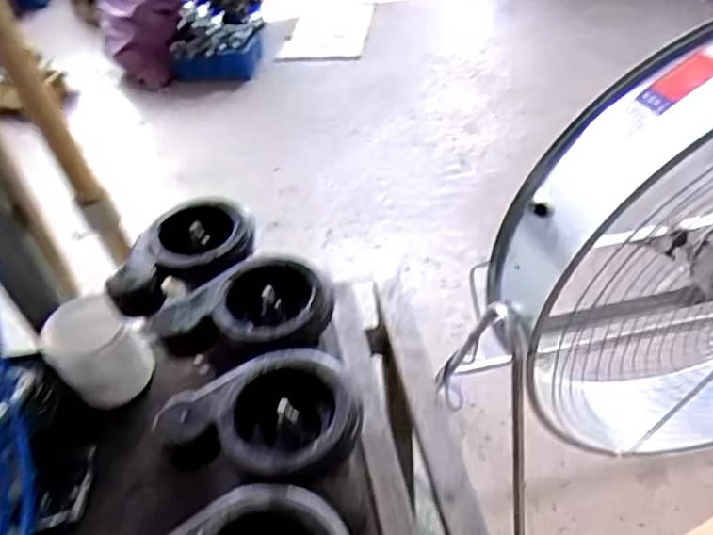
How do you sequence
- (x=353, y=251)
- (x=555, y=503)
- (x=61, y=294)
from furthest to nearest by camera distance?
1. (x=353, y=251)
2. (x=555, y=503)
3. (x=61, y=294)

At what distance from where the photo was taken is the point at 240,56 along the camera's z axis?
100.00 inches

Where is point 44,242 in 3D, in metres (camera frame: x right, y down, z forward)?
(-0.348, -0.028, 0.700)

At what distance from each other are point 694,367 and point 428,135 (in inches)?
61.78

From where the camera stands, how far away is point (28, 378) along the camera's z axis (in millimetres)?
725

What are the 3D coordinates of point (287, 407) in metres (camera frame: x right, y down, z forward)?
(-0.056, 0.114, 0.508)

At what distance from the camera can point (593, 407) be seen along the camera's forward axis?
1037 millimetres

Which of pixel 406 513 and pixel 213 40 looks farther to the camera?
pixel 213 40

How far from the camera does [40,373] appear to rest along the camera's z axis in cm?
73.1

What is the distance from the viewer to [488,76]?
2683 millimetres

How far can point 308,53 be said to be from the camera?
2.708 meters

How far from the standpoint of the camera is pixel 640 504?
1397mm

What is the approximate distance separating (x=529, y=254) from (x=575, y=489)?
2.538 ft

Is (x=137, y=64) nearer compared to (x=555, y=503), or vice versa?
(x=555, y=503)

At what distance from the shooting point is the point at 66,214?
0.701 metres

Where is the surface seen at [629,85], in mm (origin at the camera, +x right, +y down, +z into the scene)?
(359, -239, 822)

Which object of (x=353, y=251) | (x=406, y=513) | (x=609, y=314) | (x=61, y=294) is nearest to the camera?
(x=406, y=513)

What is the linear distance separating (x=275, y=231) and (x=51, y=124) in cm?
140.4

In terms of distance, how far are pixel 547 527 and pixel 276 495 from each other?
3.568ft

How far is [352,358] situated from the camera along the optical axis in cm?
76.3

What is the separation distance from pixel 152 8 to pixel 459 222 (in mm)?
1475

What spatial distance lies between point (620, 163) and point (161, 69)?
2.148m

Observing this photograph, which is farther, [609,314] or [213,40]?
[213,40]
